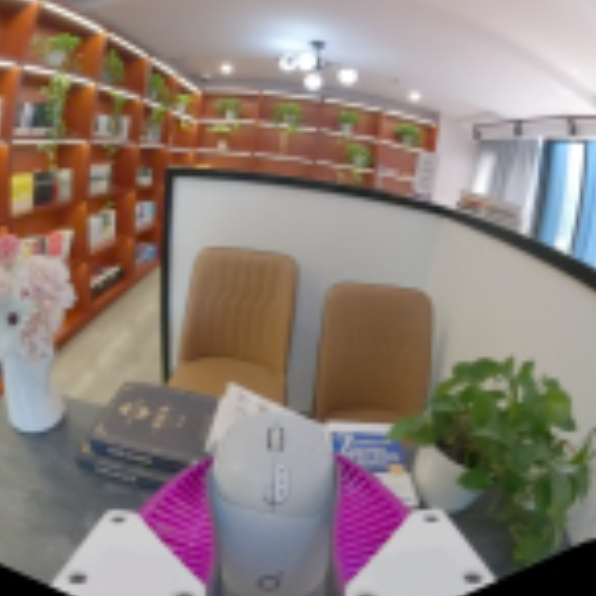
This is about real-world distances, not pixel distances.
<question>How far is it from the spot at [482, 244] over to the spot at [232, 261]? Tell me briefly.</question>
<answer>approx 0.90 meters</answer>
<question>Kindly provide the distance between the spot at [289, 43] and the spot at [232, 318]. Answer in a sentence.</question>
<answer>That's roughly 2.48 meters.</answer>
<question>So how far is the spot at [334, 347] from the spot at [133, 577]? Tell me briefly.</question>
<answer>~1.06 meters</answer>
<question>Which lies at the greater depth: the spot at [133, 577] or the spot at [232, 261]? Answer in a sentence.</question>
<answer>It's the spot at [232, 261].</answer>
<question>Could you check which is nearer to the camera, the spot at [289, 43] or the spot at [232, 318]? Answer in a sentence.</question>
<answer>The nearer one is the spot at [232, 318].</answer>
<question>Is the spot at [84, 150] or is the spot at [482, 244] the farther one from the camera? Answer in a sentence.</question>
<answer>The spot at [84, 150] is the farther one.</answer>
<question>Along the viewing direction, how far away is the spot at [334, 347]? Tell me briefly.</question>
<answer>Roughly 1.10 meters.</answer>
